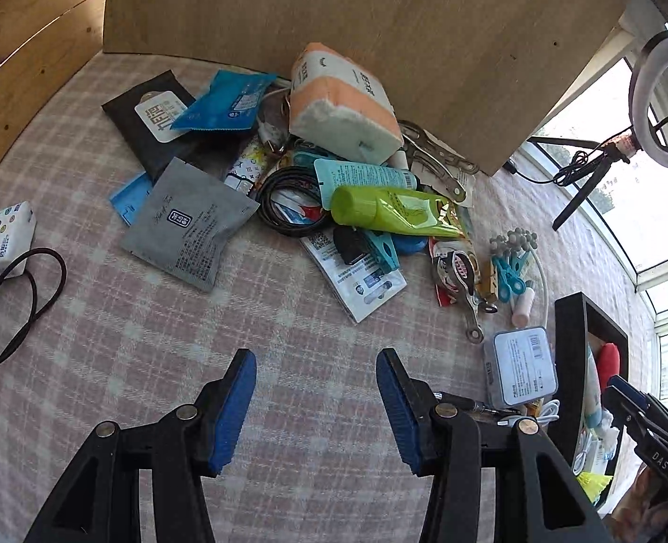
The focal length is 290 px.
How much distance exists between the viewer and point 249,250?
0.625 ft

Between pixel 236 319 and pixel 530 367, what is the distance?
0.241 meters

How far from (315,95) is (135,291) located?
176 millimetres

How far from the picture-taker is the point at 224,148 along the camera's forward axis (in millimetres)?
197

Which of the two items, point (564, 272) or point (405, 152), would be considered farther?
point (564, 272)

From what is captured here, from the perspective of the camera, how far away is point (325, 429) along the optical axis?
0.169m

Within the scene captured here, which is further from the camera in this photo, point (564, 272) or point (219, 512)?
point (564, 272)

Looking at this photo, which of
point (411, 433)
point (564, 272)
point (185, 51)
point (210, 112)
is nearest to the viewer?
point (411, 433)

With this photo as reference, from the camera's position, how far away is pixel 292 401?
0.554 ft

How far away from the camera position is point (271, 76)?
9.29 inches

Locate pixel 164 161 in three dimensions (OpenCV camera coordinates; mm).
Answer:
(-122, -81, 175)

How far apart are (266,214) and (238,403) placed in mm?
134

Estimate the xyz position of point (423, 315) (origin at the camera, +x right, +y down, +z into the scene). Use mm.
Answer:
(72, 35, 223)

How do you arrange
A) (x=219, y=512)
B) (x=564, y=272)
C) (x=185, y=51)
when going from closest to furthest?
(x=219, y=512), (x=185, y=51), (x=564, y=272)

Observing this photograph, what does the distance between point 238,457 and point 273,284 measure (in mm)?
116

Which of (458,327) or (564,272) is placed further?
(564,272)

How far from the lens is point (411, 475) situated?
6.95 inches

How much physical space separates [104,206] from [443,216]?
10.86 inches

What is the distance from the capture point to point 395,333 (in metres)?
0.209

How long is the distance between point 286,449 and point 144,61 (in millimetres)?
404

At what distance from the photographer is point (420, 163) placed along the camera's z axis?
0.265 meters

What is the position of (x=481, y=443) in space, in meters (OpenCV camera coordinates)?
(0.043, 0.048, 0.064)

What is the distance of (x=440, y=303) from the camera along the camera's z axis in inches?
9.10
